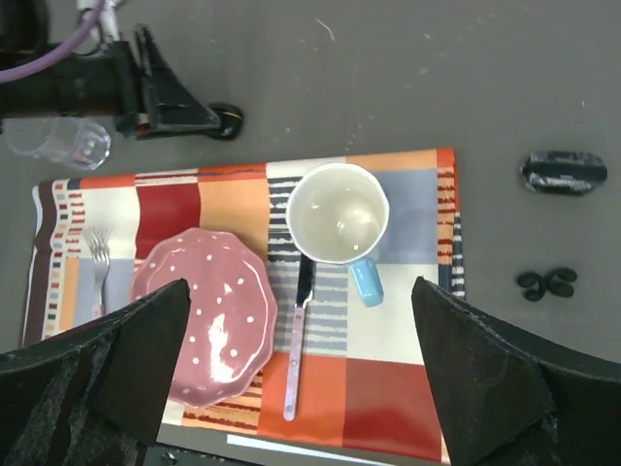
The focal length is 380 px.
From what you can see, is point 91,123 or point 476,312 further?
point 91,123

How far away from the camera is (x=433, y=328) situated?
0.413ft

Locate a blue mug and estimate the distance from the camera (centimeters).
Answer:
(338,214), 38.5 centimeters

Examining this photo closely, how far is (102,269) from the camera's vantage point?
0.495 m

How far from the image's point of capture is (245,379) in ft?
1.318

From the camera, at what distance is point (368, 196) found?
32.8 centimetres

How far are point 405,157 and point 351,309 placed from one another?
0.540 ft

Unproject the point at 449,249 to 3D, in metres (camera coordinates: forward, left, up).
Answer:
(0.367, -0.135, -0.013)

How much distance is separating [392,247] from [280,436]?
0.228 m

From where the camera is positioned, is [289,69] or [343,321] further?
[289,69]

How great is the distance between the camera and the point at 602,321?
0.333m

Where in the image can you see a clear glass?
(63, 144)

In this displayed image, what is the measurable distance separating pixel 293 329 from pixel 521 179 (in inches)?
10.86

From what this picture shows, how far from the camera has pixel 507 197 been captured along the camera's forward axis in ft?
1.218

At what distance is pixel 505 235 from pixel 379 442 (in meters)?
0.234

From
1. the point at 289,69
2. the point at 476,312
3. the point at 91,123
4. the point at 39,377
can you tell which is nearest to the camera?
the point at 39,377

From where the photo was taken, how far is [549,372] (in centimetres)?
6.7

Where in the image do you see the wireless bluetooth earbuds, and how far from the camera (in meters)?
(546, 283), 0.345 meters

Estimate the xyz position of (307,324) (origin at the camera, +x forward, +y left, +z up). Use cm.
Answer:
(40.7, 0.3, -9.5)

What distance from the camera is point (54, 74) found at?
1.095 feet
